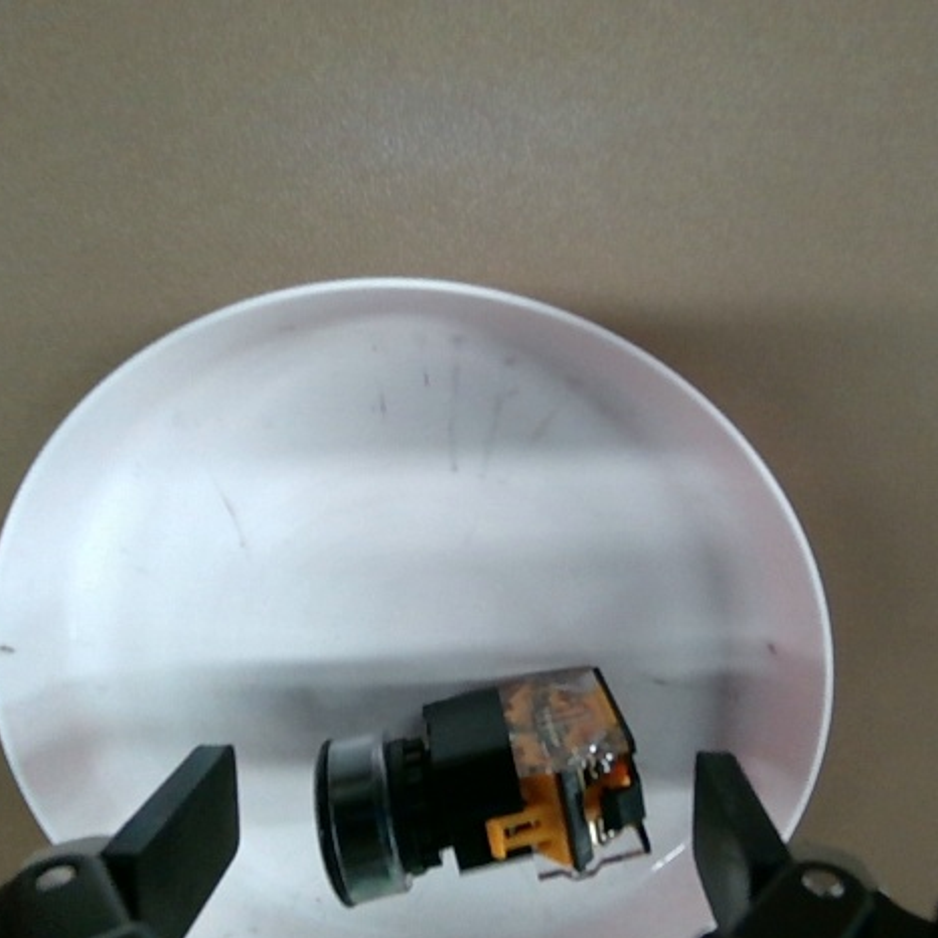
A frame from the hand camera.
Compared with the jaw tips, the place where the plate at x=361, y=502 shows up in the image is higher.
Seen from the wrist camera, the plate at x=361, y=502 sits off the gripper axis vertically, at 5 cm up.
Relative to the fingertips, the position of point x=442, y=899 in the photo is lower.
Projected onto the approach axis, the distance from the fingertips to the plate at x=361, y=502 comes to 2 cm.
